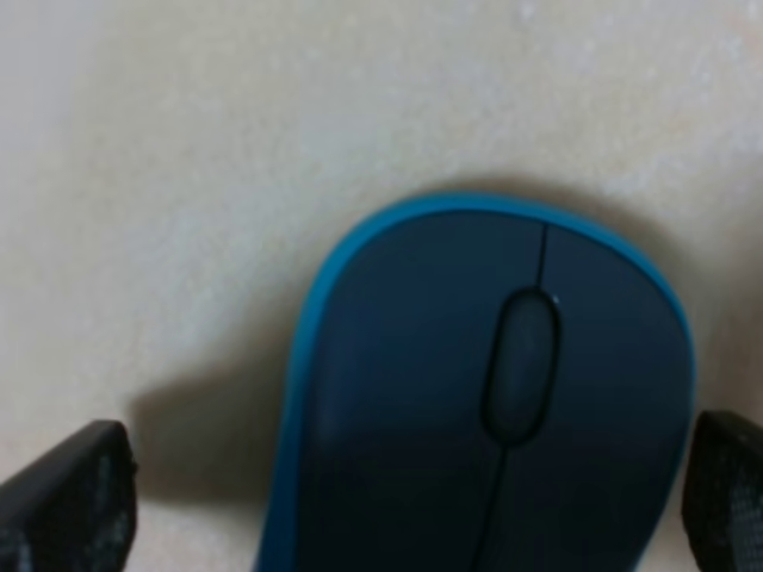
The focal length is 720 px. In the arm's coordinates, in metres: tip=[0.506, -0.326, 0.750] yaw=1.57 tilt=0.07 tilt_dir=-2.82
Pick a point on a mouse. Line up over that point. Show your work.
Mouse: at (488, 392)
Spot straight below the gripper: (407, 473)
Error right in the picture ≈ 0.010 m
Error up in the picture ≈ 0.024 m
Picture right, in the arm's axes = (cos(yaw), sin(yaw)) = (cos(1.57), sin(1.57)) = (0.001, 1.000)
Picture up, in the arm's axes = (-sin(yaw), cos(yaw)) = (-1.000, 0.001)
Move = error right * picture right + error up * picture up = 0.010 * (0.001, 1.000) + 0.024 * (-1.000, 0.001) = (-0.024, 0.010) m
Target = tip + move = (0.506, -0.326) + (-0.024, 0.010) = (0.482, -0.316) m
Length of the move = sqrt((-0.024)^2 + 0.010^2) = 0.026 m
Lined up already (within 0.02 m)? 0.026 >= 0.02, so no
